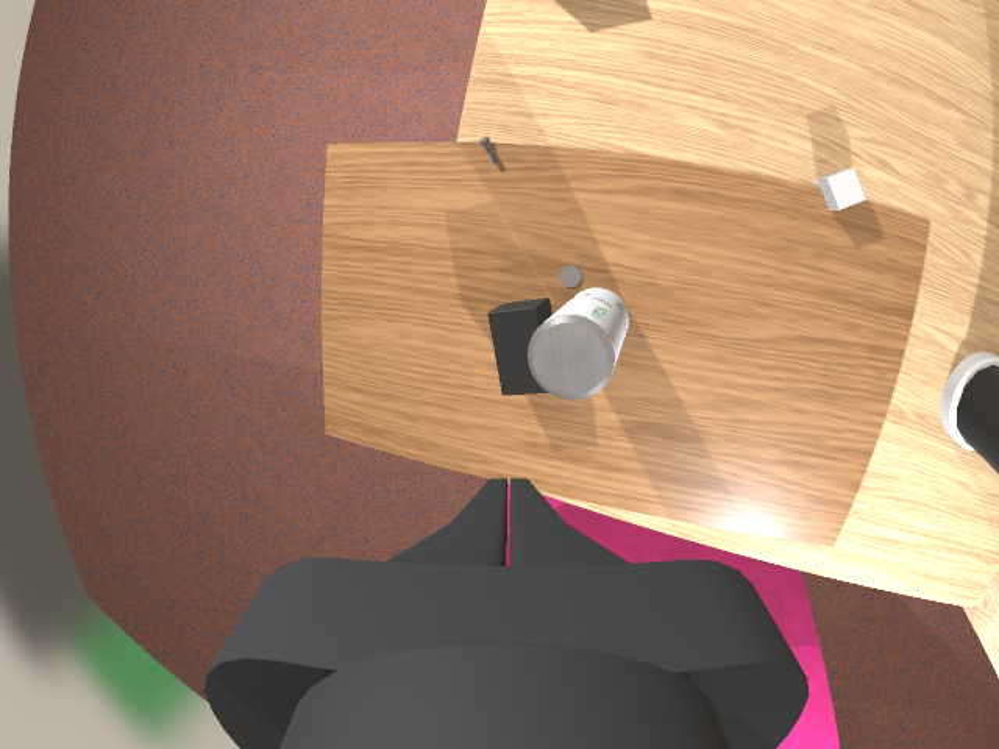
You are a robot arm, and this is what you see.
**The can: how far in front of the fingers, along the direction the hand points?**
14.9 centimetres.

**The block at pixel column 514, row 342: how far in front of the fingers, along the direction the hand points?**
25.1 centimetres.

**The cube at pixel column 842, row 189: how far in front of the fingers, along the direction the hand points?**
19.5 centimetres.

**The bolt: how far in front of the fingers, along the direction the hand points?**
29.7 centimetres.

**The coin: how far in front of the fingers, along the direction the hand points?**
28.4 centimetres.

